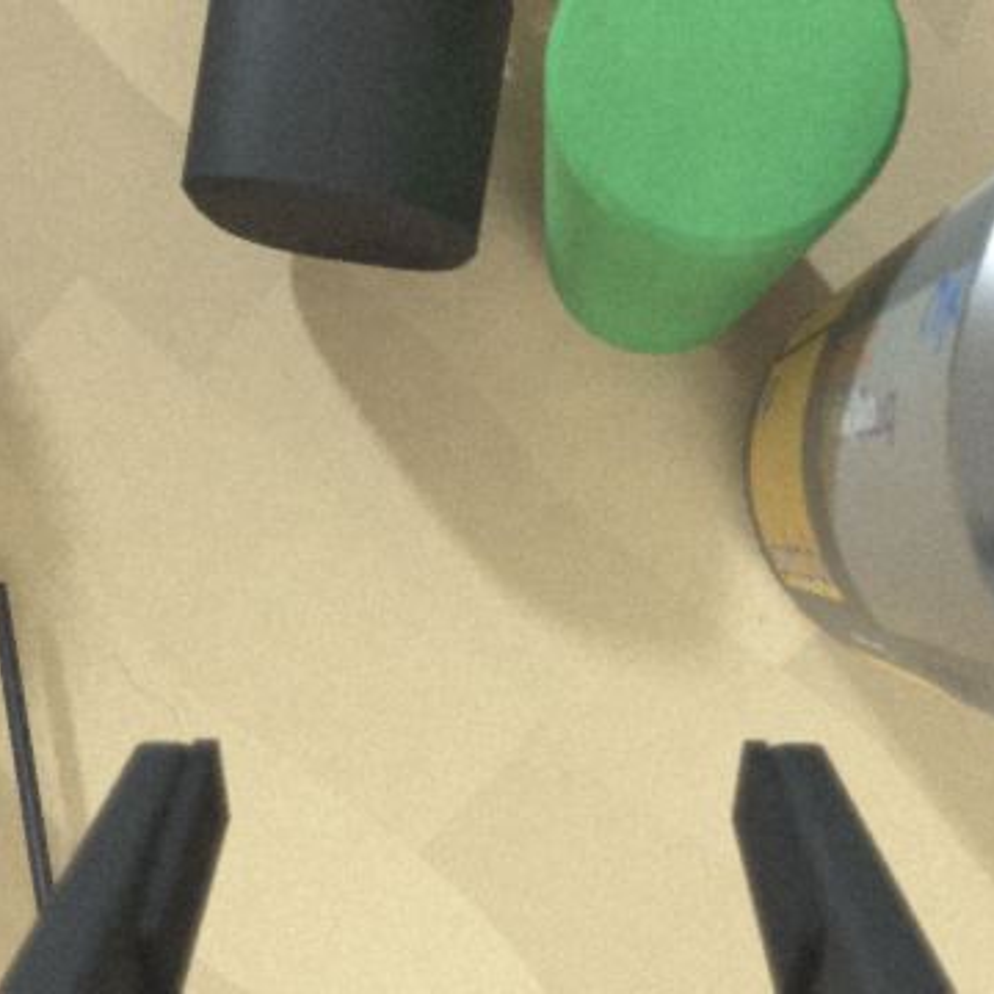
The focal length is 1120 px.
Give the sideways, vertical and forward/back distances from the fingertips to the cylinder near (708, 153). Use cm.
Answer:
2.5 cm right / 4.4 cm up / 4.9 cm forward
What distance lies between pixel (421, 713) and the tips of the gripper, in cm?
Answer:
10.5 cm
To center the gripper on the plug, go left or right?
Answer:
left
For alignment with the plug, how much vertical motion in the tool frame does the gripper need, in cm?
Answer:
3.8 cm up
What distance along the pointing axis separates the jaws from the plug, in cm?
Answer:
9.1 cm
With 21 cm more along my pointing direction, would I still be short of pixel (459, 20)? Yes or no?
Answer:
no
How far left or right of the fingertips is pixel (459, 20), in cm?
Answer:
0.3 cm left
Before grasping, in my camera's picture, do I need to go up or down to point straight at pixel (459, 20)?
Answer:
up
